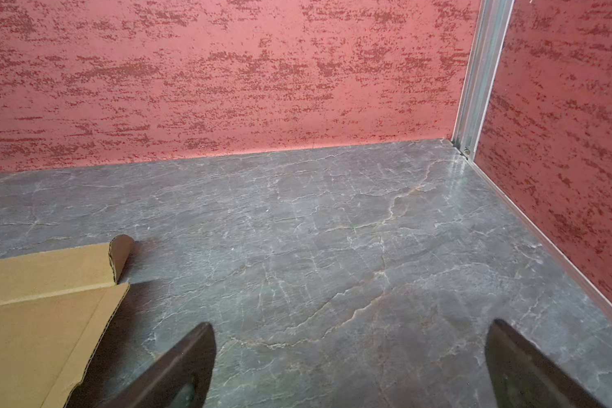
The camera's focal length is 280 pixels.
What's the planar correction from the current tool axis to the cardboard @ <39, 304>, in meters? 0.264 m to the left and 0.109 m down
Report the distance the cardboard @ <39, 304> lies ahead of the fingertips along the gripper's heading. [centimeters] Approximately 10.9 cm
